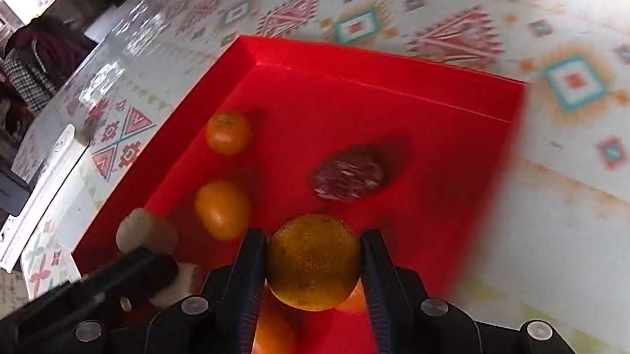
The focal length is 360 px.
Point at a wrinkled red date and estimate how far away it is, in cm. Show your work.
Position in the image: (351, 173)
Edges: (312, 188), (380, 163)
Apparent size = √((380 - 312)² + (188 - 163)²) = 72 px
Actual size ≈ 3.9 cm
Depth = focal length × actual size / apparent size = 360 × 3.9 / 72 = 19.5 cm
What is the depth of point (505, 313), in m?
0.13
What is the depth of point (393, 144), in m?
0.21
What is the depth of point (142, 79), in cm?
41.9
